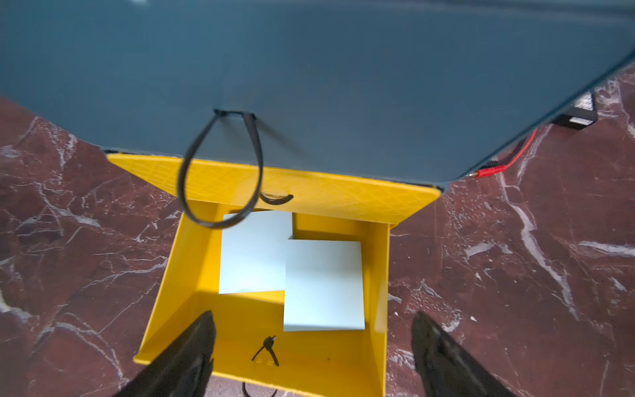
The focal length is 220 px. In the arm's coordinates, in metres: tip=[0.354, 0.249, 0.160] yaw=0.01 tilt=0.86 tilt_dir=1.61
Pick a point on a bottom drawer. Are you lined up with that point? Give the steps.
Bottom drawer: pixel (331, 363)
Going straight down, the gripper lands at: (317, 308)
Offset right in the picture ~ 0.015 m
Offset up in the picture ~ -0.045 m
Picture right, in the arm's axes = (cos(yaw), sin(yaw)) = (cos(0.01), sin(0.01)) = (1.000, 0.010)
Picture up, in the arm's axes = (-sin(yaw), cos(yaw)) = (-0.010, 1.000)
Move = offset right * picture right + offset up * picture up = 0.015 * (1.000, 0.010) + (-0.045) * (-0.010, 1.000) = (0.015, -0.045) m
Target = tip + move = (0.354, 0.249) + (0.015, -0.045) = (0.369, 0.204) m
Distance to move = sqrt(0.015**2 + (-0.045)**2) = 0.047 m
Lined up (within 0.02 m)? 0.047 >= 0.02, so no
